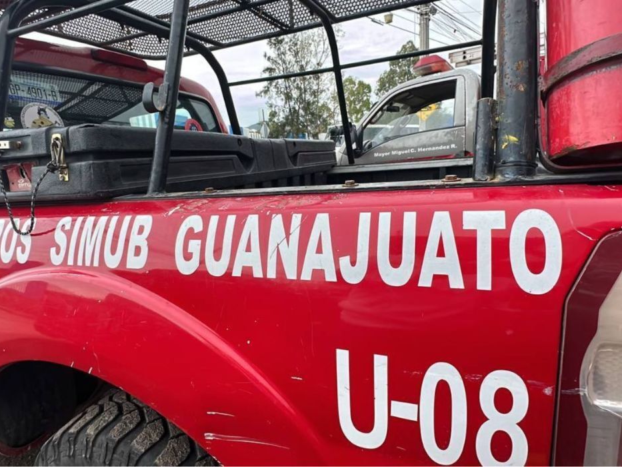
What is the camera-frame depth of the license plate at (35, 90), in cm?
210.2
